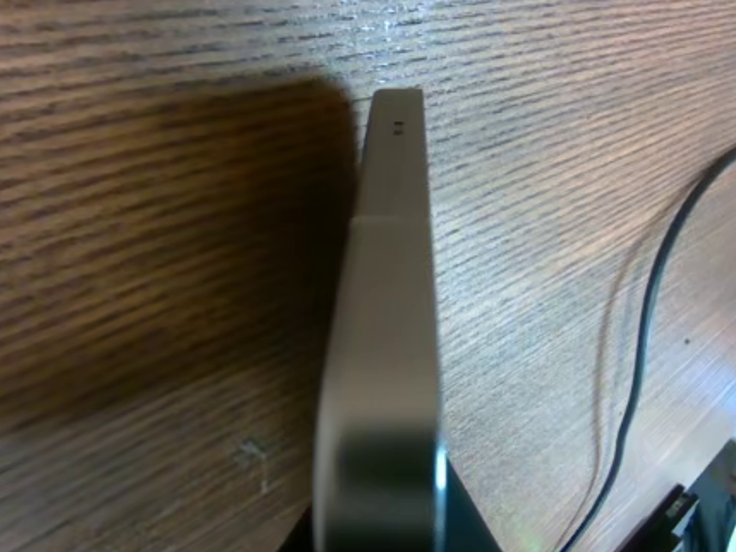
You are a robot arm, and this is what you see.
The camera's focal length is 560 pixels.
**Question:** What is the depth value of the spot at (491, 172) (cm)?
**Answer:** 12.0

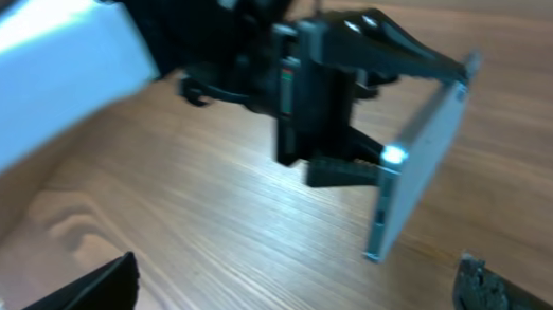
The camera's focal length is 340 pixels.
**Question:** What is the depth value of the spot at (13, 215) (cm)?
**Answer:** 75.3

